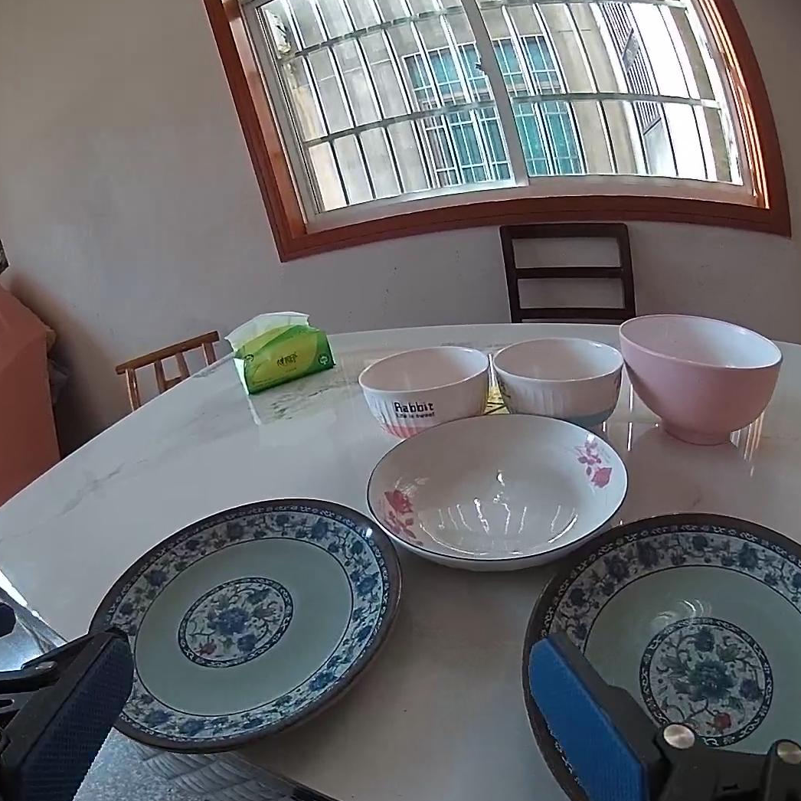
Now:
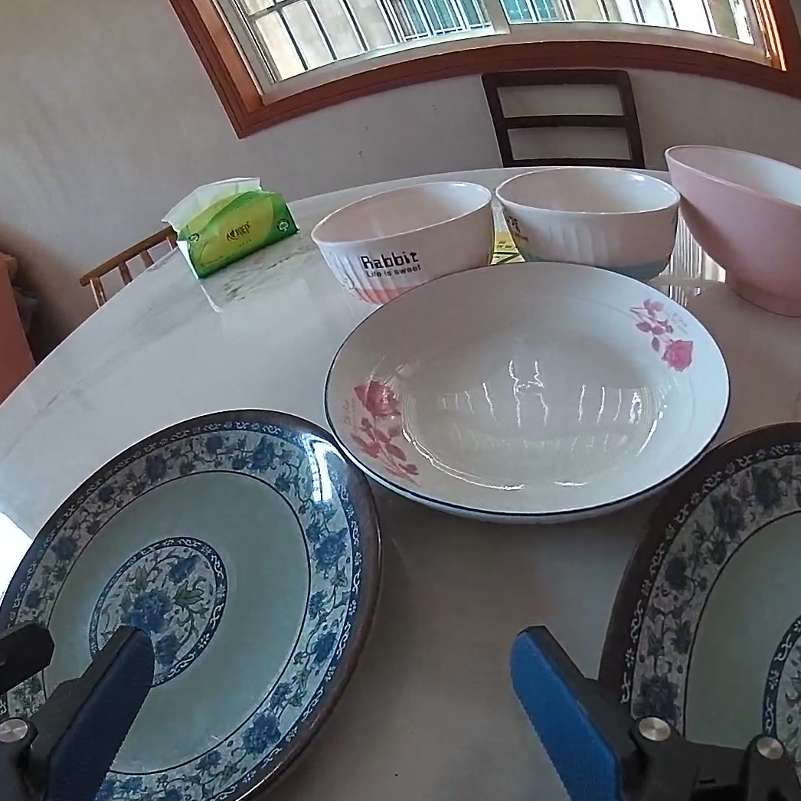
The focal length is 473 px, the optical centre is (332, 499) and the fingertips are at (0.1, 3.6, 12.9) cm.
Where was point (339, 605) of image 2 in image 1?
[373, 612]
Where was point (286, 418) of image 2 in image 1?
[338, 507]
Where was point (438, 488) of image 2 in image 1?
[436, 552]
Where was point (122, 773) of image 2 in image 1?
[211, 716]
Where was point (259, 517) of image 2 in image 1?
[316, 567]
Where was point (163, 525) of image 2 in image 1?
[241, 569]
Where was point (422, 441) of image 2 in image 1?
[427, 526]
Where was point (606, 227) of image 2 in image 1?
[564, 389]
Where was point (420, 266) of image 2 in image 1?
[434, 413]
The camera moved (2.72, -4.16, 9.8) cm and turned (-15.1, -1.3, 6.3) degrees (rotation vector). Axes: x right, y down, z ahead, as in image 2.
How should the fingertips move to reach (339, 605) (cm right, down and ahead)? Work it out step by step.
Match in image 1: (373, 612)
Lens distortion: small
Without the rotation = (373, 612) rotated by (15.1, 1.3, -6.3) degrees = (388, 480)
Shift in y = 480 - 605 = -125 px
Pixels from centre = 480 - 499 = -19 px
Depth = (focal length * move down - pixels from centre * move ahead) / shift = (473 * (-4.16) - (-19) * 9.8) / (-125) = (-1967.68 - (-186.2)) / (-125) = -1781.48 / (-125) = 14.3 cm
Right of the camera = (x - centre x) * depth / focal length = (339 - 332) * 14.3 / 473 = 0.2 cm
Down from the camera = (y - centre y) * depth / focal length = (605 - 499) * 14.3 / 473 = 3.2 cm
From the fingertips = (right, down, depth) - fingertips = (0.2, 3.2, 14.3) - (0.1, 3.6, 12.9) = (0.1, -0.4, 1.4) cm
If I closed now, would that point be between the fingertips? maybe
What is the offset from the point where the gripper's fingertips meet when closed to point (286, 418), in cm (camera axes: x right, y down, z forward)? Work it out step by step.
Match in image 1: (338, 507)
Lens distortion: small
Without the rotation = (338, 507) rotated by (15.1, 1.3, -6.3) degrees = (343, 379)
Shift in x = 343 - 286 = 57 px
Pixels from centre = 343 - 332 = 11 px
Depth = (focal length * move right - pixels from centre * move ahead) / shift = (473 * 2.72 - 11 * 9.8) / 57 = (1286.56 - 107.8) / 57 = 1178.76 / 57 = 20.7 cm
Right of the camera = (x - centre x) * depth / focal length = (286 - 332) * 20.7 / 473 = -2.0 cm
Down from the camera = (y - centre y) * depth / focal length = (418 - 499) * 20.7 / 473 = -3.5 cm
From the fingertips = (right, down, depth) - fingertips = (-2.0, -3.5, 20.7) - (0.1, 3.6, 12.9) = (-2.1, -7.1, 7.8) cm
If I closed now, would that point be between the fingertips? no
